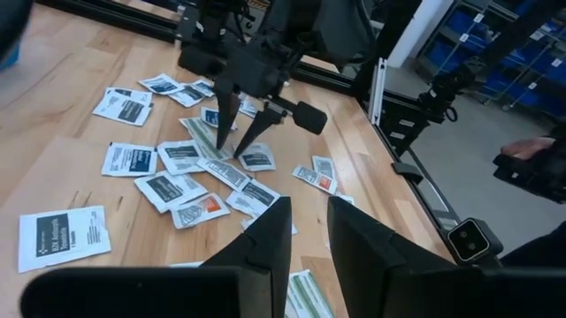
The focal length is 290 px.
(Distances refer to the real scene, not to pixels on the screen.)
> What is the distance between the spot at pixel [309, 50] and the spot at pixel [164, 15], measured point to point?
It's about 479 mm.
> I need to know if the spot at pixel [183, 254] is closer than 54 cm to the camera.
Yes
